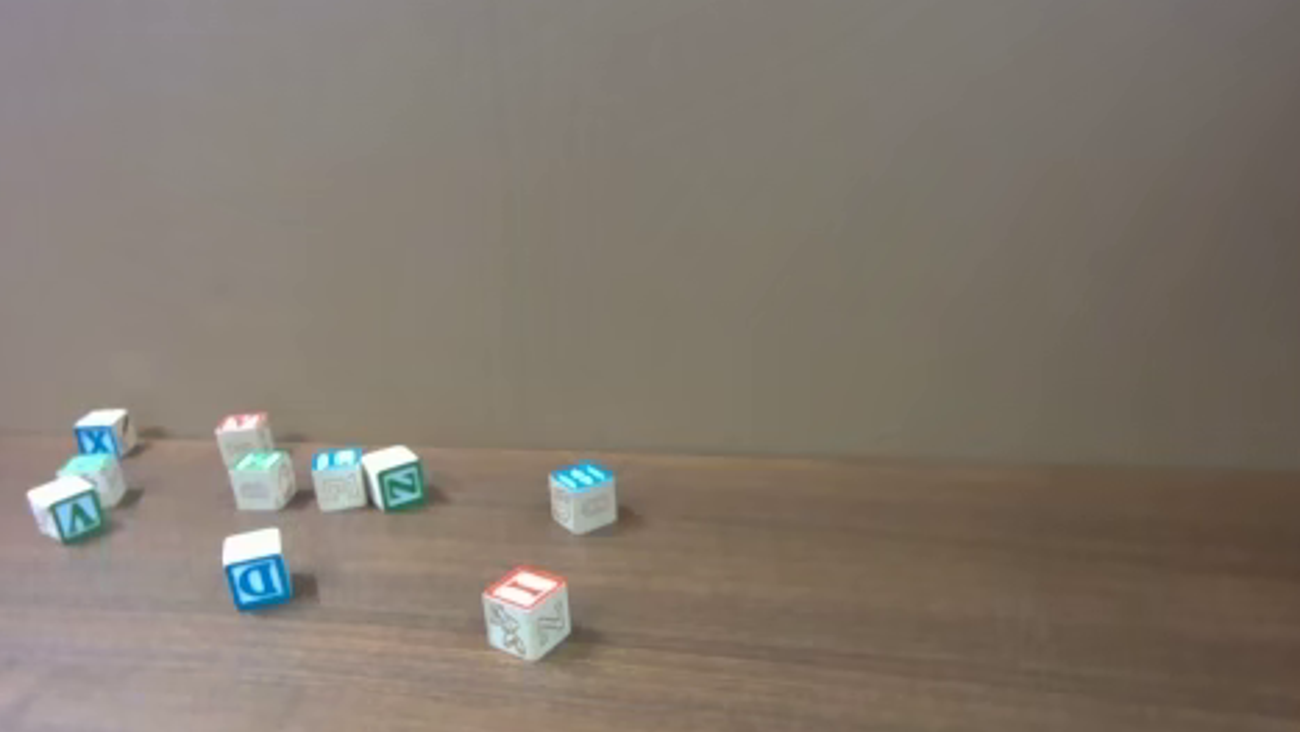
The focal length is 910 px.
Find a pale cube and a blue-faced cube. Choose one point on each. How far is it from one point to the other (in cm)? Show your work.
Pale cube: pixel (527, 597), depth: about 42.7 cm
Blue-faced cube: pixel (260, 583), depth: about 48.3 cm
Difference in the image plane: about 15.0 cm
Depth difference = 48.3 - 42.7 = 5.6 cm
Distance = sqrt(difference in the image plane^2 + depth difference^2) = sqrt(15.0^2 + 5.6^2) = 16.0 cm
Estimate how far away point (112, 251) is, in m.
0.669
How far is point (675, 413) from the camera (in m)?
0.639
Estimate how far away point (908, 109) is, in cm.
52.5
